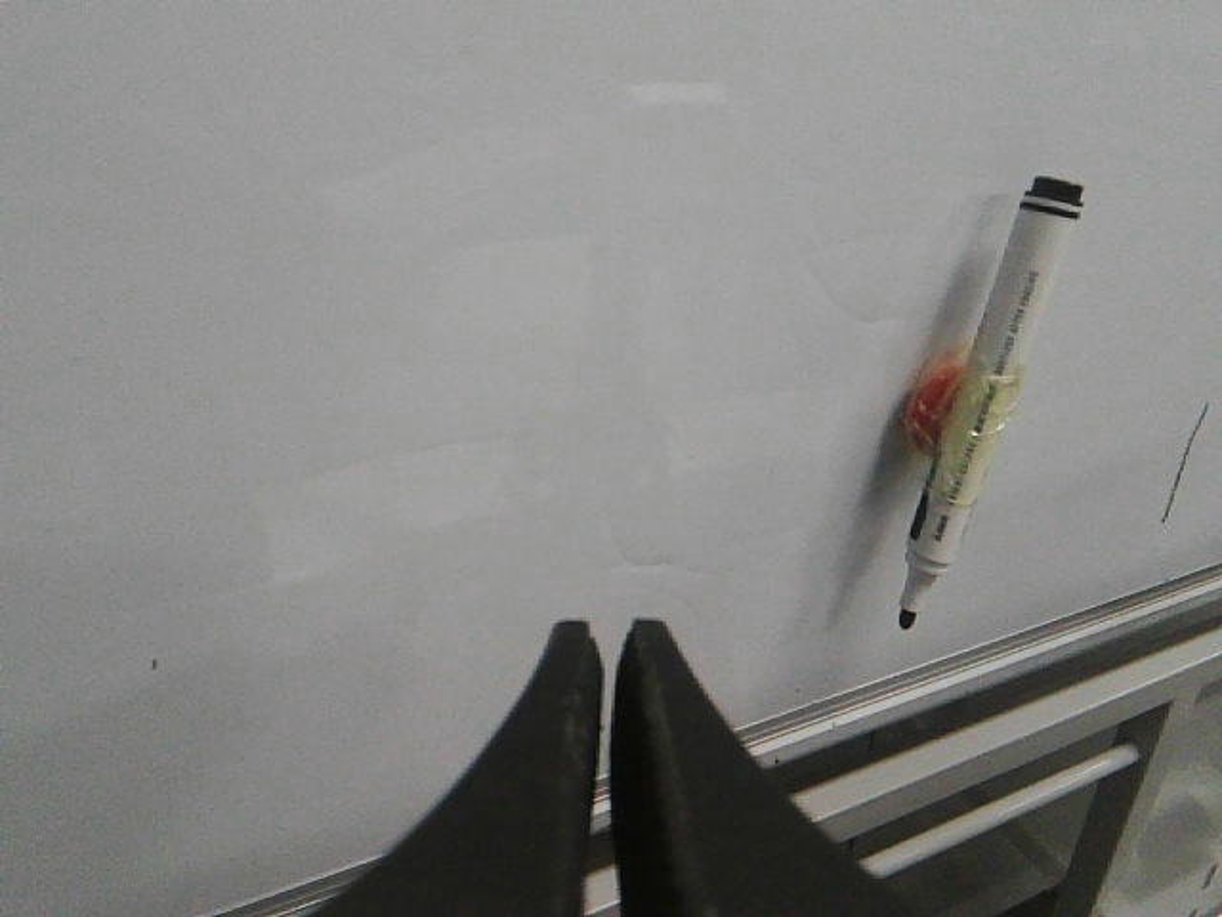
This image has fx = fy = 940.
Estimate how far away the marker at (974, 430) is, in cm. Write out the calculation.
True size ≈ 13.6 cm
Edge pixels: (907, 627), (1060, 180)
Apparent size = √((1060 − 907)² + (627 − 180)²) = 472 px
Depth = focal length × true size / apparent size = 940 × 13.6 / 472 = 27.1 cm
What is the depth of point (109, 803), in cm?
21.5
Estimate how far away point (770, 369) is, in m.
0.25
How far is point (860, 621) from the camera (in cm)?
30.8
